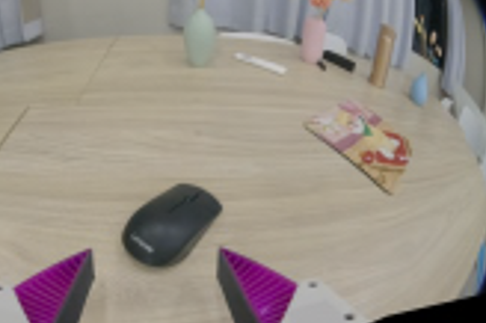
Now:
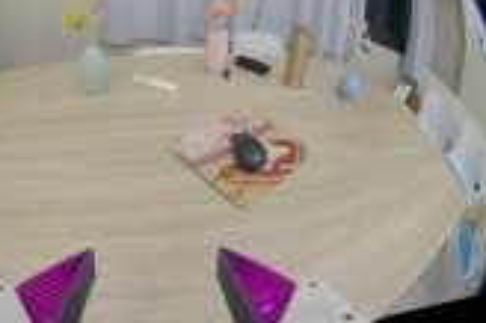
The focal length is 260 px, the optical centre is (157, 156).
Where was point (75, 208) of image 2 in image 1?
[230, 189]
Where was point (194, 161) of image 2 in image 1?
[337, 144]
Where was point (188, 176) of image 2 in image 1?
[336, 158]
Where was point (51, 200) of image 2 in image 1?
[191, 177]
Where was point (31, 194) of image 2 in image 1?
[156, 168]
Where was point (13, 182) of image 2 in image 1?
[122, 152]
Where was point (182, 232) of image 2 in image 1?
[353, 218]
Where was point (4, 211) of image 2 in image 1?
[117, 191]
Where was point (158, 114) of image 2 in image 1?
[278, 93]
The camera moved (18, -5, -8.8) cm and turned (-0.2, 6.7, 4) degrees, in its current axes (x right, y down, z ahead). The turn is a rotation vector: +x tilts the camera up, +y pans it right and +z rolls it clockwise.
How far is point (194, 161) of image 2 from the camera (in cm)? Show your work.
Match in image 1: (337, 144)
Lens distortion: too large to triangulate
Estimated depth ≈ 46.9 cm
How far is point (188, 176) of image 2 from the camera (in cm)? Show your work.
Match in image 1: (336, 158)
Lens distortion: too large to triangulate
Estimated depth ≈ 44.3 cm
